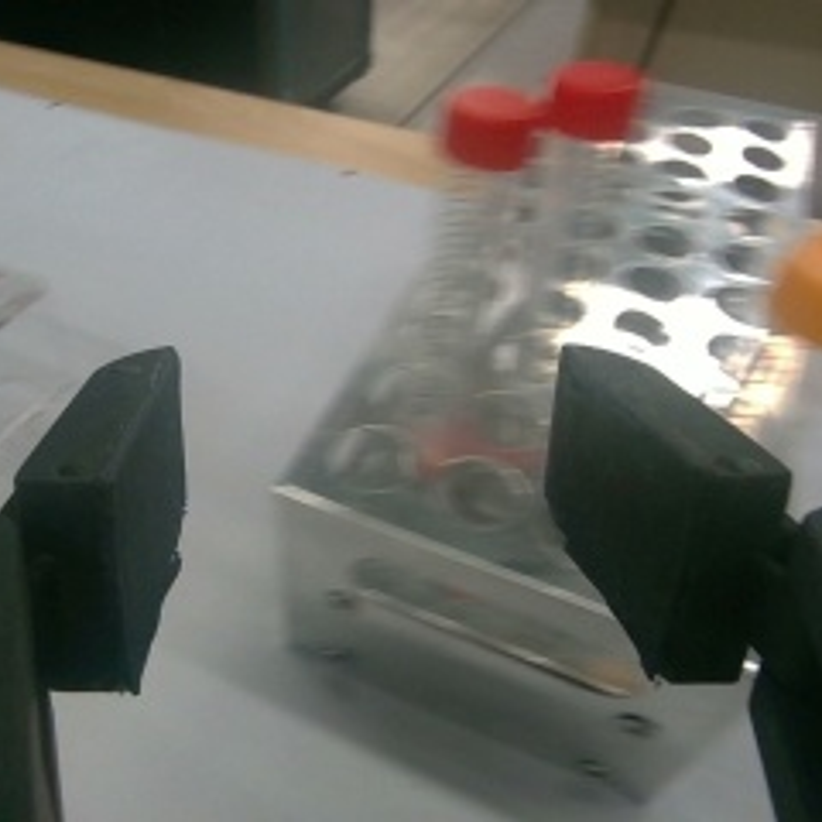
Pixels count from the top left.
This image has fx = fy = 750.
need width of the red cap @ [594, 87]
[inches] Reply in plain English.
Close to 0.7 inches.
